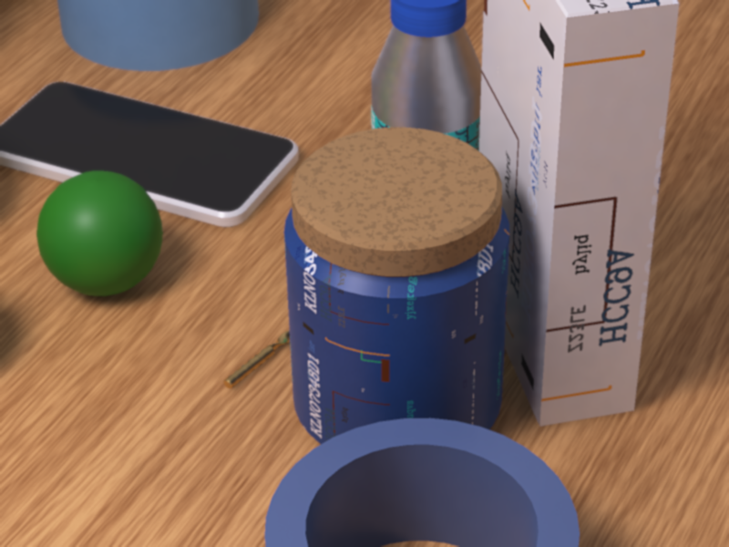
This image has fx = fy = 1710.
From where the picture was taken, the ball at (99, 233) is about 69.7 cm away.
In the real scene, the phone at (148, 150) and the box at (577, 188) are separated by 27.4 cm, point to point.
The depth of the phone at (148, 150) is 80.5 cm.
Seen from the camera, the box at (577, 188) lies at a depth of 59.6 cm.
